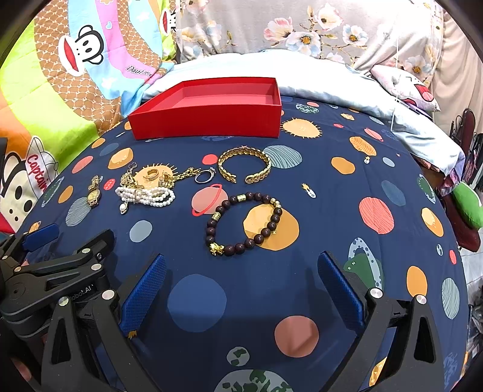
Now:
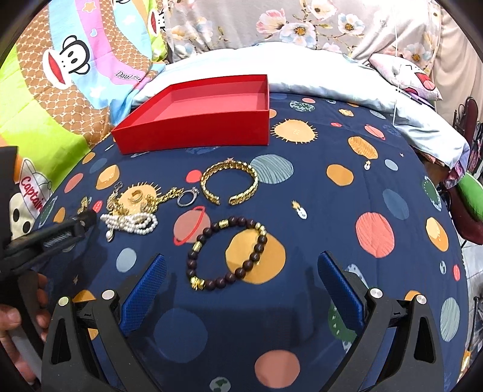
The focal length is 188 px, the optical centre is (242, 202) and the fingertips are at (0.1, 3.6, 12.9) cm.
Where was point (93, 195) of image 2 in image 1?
[104, 174]
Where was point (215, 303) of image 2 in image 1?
[234, 267]
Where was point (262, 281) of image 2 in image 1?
[279, 248]
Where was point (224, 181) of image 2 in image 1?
[239, 164]
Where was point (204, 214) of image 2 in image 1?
[222, 190]
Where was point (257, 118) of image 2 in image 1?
[270, 112]
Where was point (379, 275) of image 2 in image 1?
[382, 249]
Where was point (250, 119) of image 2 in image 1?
[262, 113]
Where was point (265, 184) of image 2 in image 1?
[277, 169]
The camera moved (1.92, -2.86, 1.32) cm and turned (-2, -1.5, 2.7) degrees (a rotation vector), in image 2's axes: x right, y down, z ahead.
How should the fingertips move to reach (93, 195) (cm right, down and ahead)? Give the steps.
Match in image 1: (104, 174)
Lens distortion: too large to triangulate
Estimated depth ~ 20.5 cm
Right of the camera ~ -21.4 cm
Down from the camera ~ -1.1 cm
Offset = (right, down, depth) - fingertips = (-21.4, -1.1, 20.5) - (0.1, 3.6, 12.9) = (-21.5, -4.7, 7.6) cm
Between the fingers? no
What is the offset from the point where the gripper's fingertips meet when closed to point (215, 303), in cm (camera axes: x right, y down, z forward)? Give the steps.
Match in image 1: (234, 267)
Lens distortion: too large to triangulate
Estimated depth ~ 11.9 cm
Right of the camera ~ -2.0 cm
Down from the camera ~ 7.2 cm
Offset = (right, down, depth) - fingertips = (-2.0, 7.2, 11.9) - (0.1, 3.6, 12.9) = (-2.1, 3.6, -1.0) cm
Between the fingers? no
